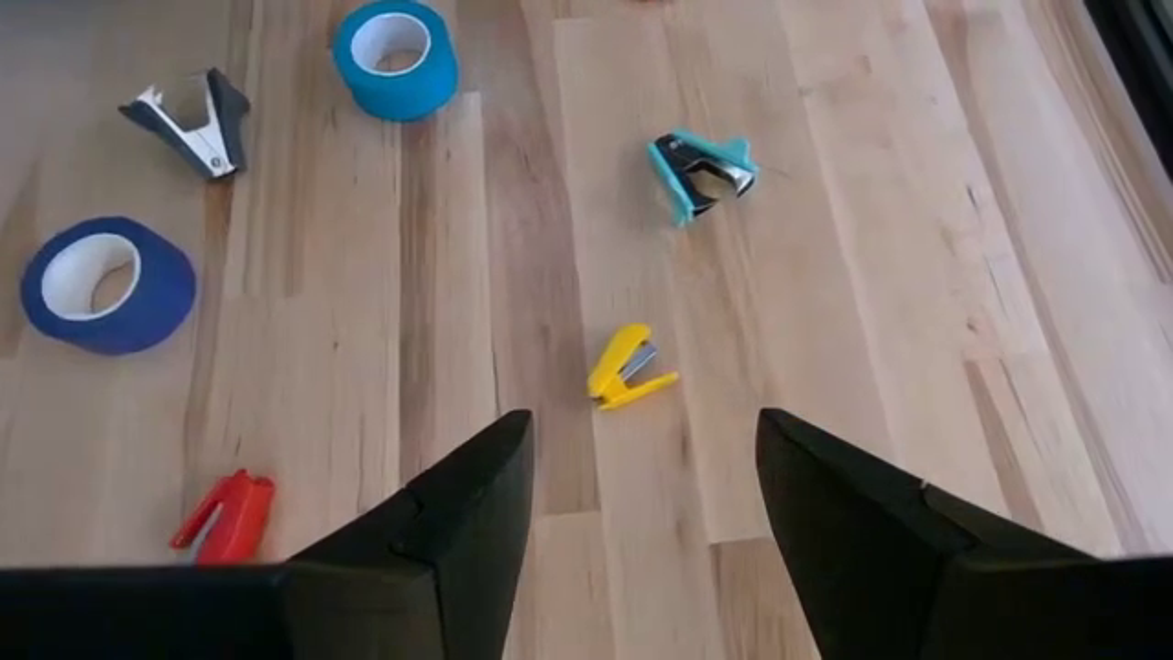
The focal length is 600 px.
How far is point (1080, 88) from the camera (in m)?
0.334
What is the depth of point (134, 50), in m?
0.342
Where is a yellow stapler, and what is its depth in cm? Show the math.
Location: (629, 354)
Edge pixels: (589, 384), (655, 351)
Apparent size = √((655 − 589)² + (384 − 351)²) = 74 px
Actual size ≈ 3.5 cm
Depth = focal length × actual size / apparent size = 600 × 3.5 / 74 = 28.4 cm
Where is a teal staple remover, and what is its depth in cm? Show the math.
Location: (682, 153)
Edge pixels: (665, 183), (748, 154)
Apparent size = √((748 − 665)² + (183 − 154)²) = 88 px
Actual size ≈ 4.3 cm
Depth = focal length × actual size / apparent size = 600 × 4.3 / 88 = 29.3 cm
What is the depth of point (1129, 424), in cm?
27.3
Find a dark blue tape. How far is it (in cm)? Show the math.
Location: (140, 323)
Edge pixels: (80, 345), (141, 223)
Apparent size = √((141 − 80)² + (345 − 223)²) = 136 px
Actual size ≈ 6.1 cm
Depth = focal length × actual size / apparent size = 600 × 6.1 / 136 = 26.9 cm
